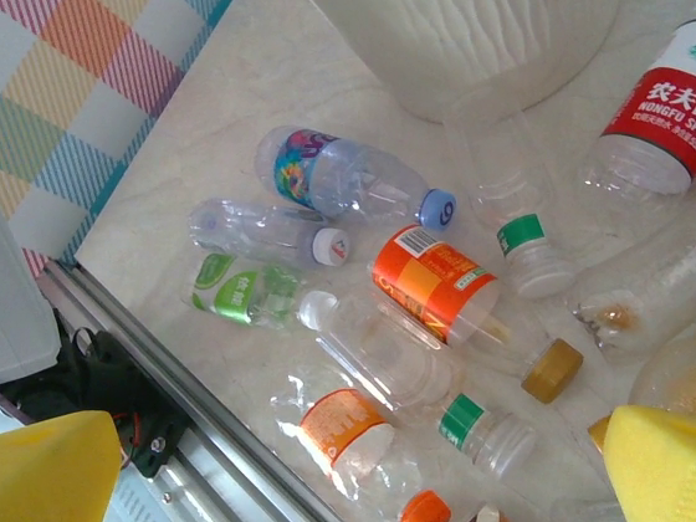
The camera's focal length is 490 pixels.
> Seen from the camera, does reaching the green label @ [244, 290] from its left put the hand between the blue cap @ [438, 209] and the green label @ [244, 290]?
No.
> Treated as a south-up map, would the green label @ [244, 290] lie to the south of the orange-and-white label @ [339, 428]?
Yes.
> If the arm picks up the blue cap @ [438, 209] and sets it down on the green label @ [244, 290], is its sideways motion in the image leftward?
Yes.
